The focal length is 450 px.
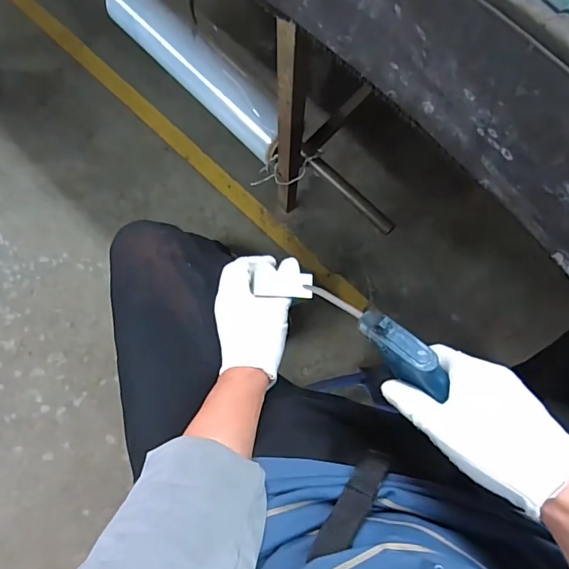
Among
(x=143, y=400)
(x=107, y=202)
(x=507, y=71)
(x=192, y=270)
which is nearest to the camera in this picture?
(x=507, y=71)

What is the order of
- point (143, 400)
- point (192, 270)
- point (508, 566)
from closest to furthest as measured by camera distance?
1. point (508, 566)
2. point (143, 400)
3. point (192, 270)

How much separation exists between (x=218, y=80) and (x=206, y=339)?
1.747ft

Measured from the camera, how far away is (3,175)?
3.171 ft

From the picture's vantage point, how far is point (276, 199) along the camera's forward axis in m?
0.965

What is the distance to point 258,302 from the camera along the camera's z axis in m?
0.457

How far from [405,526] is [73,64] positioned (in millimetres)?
1039

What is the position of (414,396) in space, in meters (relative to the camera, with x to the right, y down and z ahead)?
(0.099, 0.085, 0.345)

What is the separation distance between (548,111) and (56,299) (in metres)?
0.945

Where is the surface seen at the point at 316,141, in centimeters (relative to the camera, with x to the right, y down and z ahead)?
(5.6, -25.2, 80.1)

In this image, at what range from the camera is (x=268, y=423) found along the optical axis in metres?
0.448

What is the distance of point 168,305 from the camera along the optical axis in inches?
18.18

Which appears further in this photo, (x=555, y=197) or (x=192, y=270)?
(x=192, y=270)

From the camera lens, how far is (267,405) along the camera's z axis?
0.460 meters

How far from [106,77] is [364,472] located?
0.948m

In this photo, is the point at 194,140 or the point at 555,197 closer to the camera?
the point at 555,197

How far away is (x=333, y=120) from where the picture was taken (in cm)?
82.2

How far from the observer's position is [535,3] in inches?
10.07

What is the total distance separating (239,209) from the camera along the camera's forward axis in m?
0.972

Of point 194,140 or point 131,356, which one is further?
point 194,140

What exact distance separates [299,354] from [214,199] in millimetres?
374

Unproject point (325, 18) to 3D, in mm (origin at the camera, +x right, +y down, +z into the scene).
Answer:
(36, -235, 400)

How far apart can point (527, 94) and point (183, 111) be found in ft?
2.710
